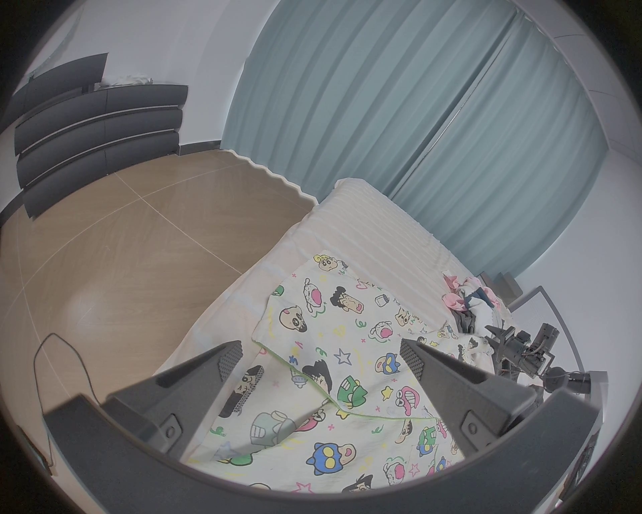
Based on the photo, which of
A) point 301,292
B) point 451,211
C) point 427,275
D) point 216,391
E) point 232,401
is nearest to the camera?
point 216,391

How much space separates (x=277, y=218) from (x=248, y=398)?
107.9 cm

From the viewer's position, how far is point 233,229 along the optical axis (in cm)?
86.1

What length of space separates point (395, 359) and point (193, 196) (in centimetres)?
120.5

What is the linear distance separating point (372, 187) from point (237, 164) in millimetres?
1193

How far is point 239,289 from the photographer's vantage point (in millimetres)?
243

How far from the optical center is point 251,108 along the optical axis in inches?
46.59

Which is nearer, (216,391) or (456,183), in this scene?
(216,391)

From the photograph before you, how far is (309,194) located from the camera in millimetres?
1541

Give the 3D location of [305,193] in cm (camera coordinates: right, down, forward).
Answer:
(-14.5, -58.9, 155.3)

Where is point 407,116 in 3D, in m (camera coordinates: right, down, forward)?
(0.622, -1.010, 0.955)

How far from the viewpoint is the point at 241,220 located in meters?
0.94

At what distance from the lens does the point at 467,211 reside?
1.15 metres

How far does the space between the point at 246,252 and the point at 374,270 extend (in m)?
0.63

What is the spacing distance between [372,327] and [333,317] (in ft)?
0.26

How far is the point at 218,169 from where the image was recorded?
3.872 ft

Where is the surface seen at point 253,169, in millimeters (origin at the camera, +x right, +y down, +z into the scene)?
(-627, -814, 1447)

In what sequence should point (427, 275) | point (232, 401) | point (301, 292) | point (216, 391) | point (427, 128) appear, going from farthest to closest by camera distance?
1. point (427, 128)
2. point (427, 275)
3. point (301, 292)
4. point (232, 401)
5. point (216, 391)

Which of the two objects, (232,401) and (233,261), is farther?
(233,261)

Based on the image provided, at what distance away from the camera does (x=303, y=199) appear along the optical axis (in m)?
1.47

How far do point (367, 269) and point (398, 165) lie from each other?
117.5cm

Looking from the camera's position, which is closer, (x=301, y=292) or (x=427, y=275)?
(x=301, y=292)

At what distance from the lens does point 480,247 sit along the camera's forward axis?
50.35 inches
